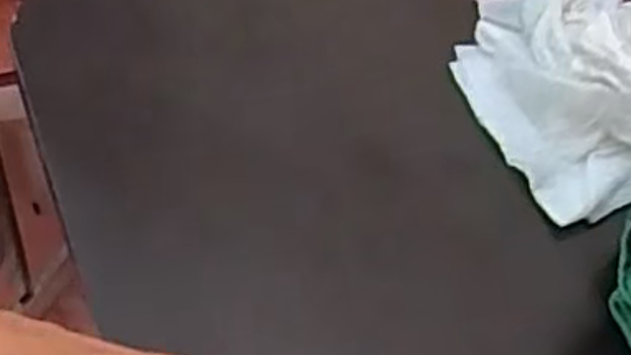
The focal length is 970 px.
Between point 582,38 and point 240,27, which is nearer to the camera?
point 582,38

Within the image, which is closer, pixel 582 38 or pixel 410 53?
pixel 582 38

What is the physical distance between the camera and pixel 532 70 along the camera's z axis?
1.208 ft

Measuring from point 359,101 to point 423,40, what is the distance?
0.045 m

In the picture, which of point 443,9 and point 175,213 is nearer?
point 175,213

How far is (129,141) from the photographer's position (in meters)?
0.343

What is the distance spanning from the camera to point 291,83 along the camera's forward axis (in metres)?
0.374

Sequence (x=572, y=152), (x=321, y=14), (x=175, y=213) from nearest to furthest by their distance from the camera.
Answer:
(x=175, y=213), (x=572, y=152), (x=321, y=14)

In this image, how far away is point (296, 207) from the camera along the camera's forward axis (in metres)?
0.328

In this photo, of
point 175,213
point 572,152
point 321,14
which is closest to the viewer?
point 175,213

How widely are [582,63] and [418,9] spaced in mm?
83

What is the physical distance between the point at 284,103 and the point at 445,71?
0.072 metres

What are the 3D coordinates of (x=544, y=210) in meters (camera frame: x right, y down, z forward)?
(0.079, 0.011, 0.345)

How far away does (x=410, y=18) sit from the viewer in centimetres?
40.8

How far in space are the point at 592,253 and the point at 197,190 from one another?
13.5 cm

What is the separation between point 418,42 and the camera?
1.305ft

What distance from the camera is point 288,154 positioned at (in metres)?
0.340

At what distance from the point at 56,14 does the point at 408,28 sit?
0.144 m

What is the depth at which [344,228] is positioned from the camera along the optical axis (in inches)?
12.75

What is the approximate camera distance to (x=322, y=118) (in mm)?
359

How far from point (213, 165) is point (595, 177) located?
0.444ft

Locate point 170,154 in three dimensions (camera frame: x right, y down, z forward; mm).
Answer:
(-51, -8, 338)

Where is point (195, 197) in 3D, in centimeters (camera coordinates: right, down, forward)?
(-4.1, 0.7, 32.9)
